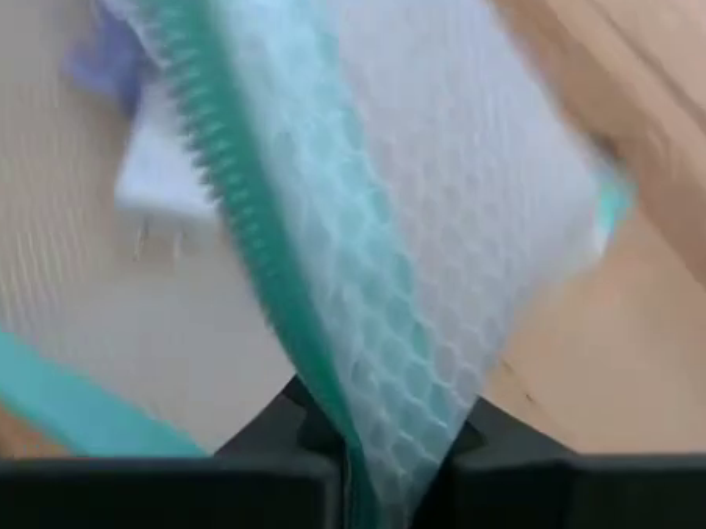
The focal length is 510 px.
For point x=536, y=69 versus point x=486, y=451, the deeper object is point x=536, y=69.
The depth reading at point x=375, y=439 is 0.07 m.
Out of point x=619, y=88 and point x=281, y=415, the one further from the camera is point x=619, y=88.
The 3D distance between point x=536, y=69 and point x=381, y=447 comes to 0.22 m.
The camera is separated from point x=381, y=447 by 0.06 m.
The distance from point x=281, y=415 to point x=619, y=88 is 0.23 m.
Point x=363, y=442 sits 0.06 m from the camera.
